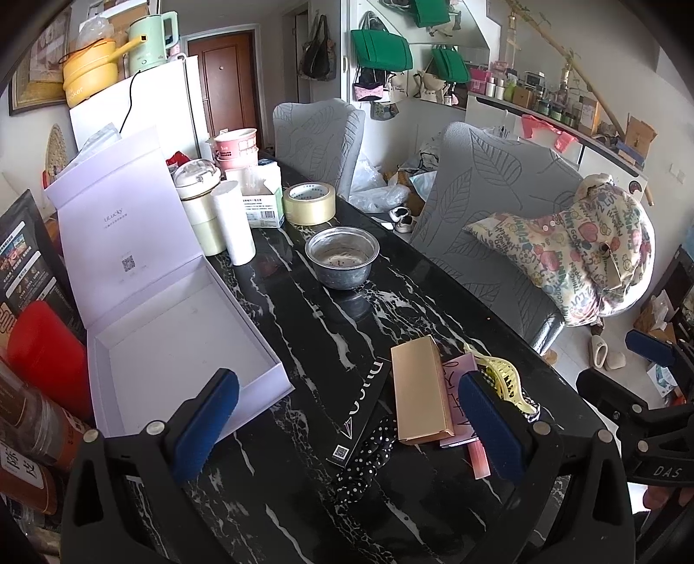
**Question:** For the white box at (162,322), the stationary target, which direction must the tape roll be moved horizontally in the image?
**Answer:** left

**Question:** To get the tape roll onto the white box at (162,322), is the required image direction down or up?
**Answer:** down

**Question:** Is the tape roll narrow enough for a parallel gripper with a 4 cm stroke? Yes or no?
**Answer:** no

